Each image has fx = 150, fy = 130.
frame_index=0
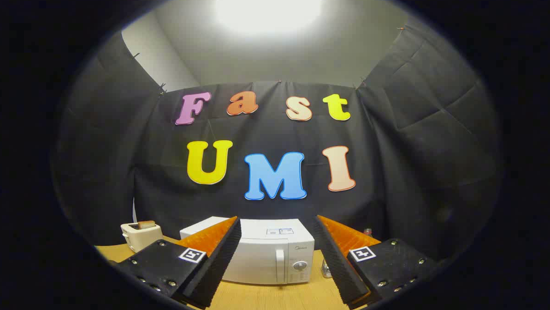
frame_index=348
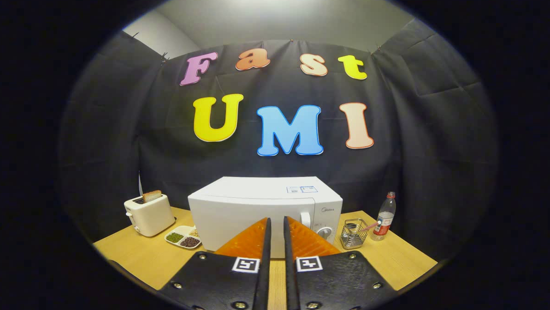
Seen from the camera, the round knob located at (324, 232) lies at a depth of 0.32 m.
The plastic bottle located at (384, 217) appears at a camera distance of 0.35 m.
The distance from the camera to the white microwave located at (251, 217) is 0.33 m.
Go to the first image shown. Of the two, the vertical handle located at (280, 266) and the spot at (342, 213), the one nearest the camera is the vertical handle located at (280, 266).
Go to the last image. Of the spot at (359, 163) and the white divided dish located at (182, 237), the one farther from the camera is the spot at (359, 163).
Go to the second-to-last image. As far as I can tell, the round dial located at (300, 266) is 0.31 m from the camera.
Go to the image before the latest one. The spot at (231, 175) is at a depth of 0.84 m.
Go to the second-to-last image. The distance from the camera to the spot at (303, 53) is 1.83 m.
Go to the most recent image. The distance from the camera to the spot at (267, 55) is 0.82 m.
